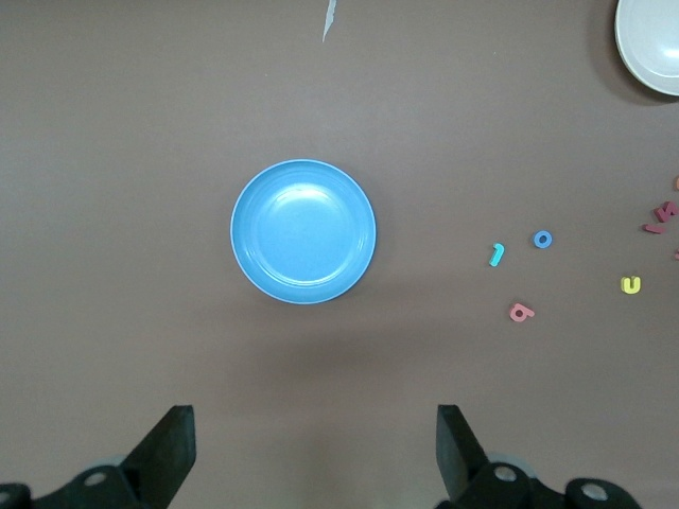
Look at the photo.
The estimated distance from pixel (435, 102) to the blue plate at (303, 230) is 25.1 cm.
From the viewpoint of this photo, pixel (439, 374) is 61.5 cm away.
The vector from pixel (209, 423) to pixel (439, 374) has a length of 35.9 cm.
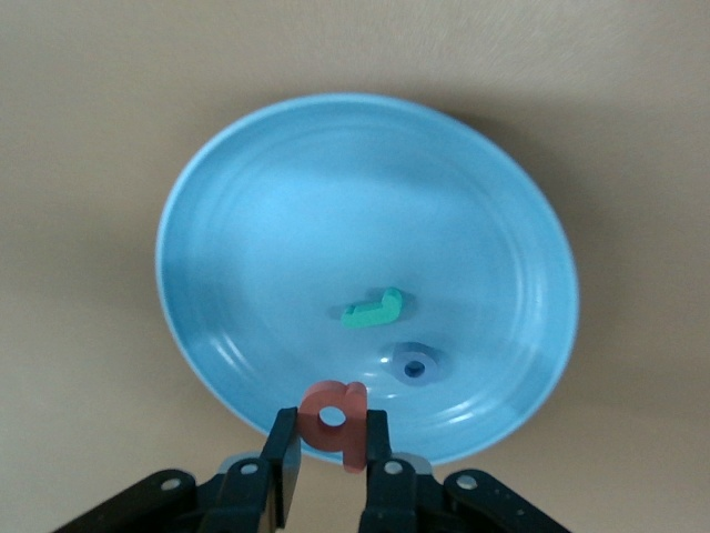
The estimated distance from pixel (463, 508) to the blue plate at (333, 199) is 13.7 cm.
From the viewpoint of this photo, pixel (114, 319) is 26.4 cm away.
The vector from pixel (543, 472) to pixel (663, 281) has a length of 13.4 cm.
